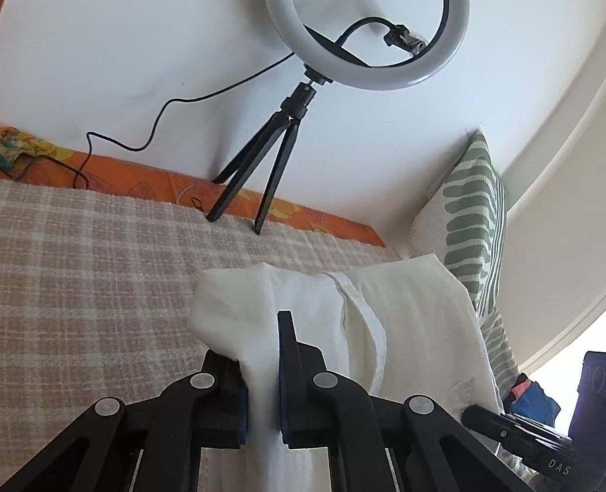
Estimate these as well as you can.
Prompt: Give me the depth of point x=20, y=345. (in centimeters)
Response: 13.4 centimeters.

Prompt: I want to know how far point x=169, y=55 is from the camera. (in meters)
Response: 0.270 meters.

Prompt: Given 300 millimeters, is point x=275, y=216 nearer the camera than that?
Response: No.

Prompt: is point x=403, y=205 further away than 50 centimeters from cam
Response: Yes.

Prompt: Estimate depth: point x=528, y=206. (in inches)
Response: 47.0 inches.

